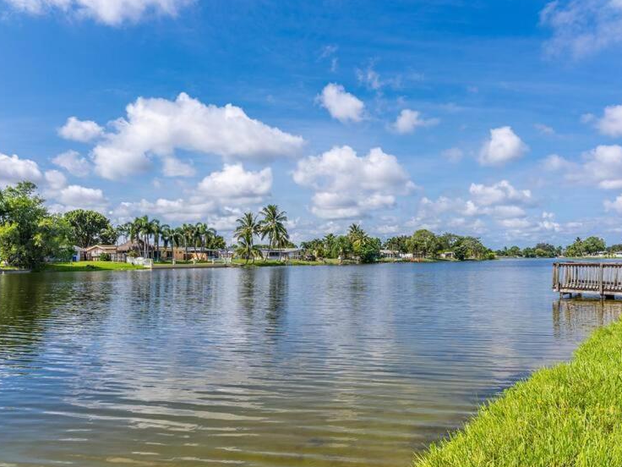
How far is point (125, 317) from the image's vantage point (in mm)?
25490

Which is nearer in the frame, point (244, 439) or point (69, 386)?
point (244, 439)

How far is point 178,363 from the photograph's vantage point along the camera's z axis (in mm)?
14658

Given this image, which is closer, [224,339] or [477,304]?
[224,339]

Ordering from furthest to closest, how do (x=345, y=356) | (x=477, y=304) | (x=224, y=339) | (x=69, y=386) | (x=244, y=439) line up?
(x=477, y=304)
(x=224, y=339)
(x=345, y=356)
(x=69, y=386)
(x=244, y=439)

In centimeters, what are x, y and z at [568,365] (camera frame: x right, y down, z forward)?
(526, 270, 973)

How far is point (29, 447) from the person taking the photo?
8211mm

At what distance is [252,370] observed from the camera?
44.7 feet

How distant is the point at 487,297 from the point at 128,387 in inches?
1258

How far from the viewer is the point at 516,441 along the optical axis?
5.46 metres

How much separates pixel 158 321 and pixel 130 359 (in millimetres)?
8996

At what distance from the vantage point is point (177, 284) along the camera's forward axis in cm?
5438

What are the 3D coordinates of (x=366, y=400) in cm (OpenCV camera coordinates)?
(123, 373, 1063)

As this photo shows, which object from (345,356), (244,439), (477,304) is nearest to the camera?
(244,439)

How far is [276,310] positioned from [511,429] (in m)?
24.0

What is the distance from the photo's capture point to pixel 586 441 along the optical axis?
513 centimetres

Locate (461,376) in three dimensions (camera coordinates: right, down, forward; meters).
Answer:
(4.02, 3.81, 12.69)

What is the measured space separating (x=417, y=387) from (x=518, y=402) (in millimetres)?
4550

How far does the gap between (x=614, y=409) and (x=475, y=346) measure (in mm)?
10960

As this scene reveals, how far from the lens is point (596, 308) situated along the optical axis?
3013 cm

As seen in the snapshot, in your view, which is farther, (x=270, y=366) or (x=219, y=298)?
(x=219, y=298)

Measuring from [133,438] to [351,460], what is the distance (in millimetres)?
3956

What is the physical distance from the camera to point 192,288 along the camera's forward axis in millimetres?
47630
